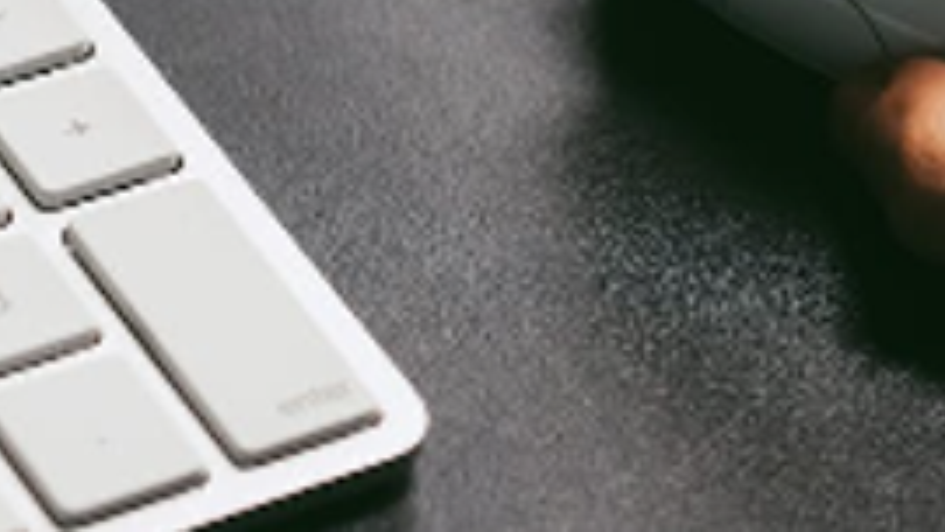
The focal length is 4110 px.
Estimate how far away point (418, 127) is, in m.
0.448
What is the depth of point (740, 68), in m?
0.459
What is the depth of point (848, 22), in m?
0.444
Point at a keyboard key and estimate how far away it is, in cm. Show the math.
Pixel: (222, 323)
Edge pixels: (110, 204), (327, 439)
Apparent span = √((327 - 110)² + (439 - 204)²) = 320 px
Physical span ≈ 3.1 cm
Depth = focal length · physical span / apparent span = 4110 · 3.1 / 320 = 39.8 cm
